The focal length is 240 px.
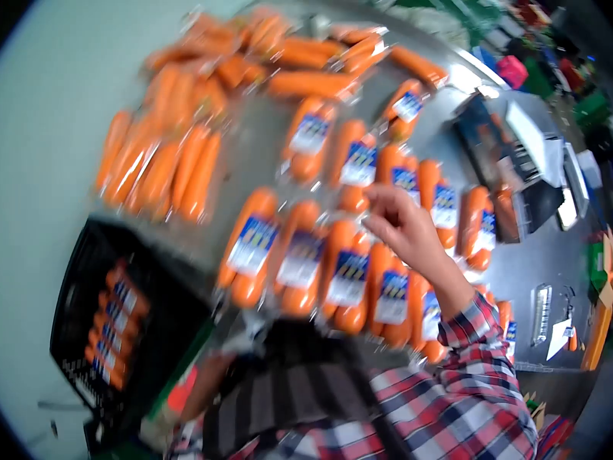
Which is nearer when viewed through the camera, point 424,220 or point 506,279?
point 424,220

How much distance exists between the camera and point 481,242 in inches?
18.21

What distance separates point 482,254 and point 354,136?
423 millimetres

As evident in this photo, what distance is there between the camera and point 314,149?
46.8 cm

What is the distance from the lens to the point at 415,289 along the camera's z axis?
43.2 centimetres

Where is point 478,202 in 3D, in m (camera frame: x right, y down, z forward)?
(0.445, -0.072, 0.491)

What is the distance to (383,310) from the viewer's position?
407 millimetres

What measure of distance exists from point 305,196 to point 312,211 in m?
0.045

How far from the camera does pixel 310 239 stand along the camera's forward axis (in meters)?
0.431

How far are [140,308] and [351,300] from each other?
591mm

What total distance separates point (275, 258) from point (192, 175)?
25.6 centimetres

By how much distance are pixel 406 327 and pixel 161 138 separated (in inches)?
23.64

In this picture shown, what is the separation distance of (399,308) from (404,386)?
0.226 meters

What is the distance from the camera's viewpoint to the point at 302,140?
18.15 inches

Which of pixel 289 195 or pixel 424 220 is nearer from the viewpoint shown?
pixel 424 220

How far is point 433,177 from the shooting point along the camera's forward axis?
486 mm

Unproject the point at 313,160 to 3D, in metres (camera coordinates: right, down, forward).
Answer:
(0.014, -0.142, 0.471)

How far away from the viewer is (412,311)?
41.2 centimetres

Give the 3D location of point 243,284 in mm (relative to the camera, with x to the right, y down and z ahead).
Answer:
(-109, 95, 392)

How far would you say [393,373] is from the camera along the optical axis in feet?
0.729
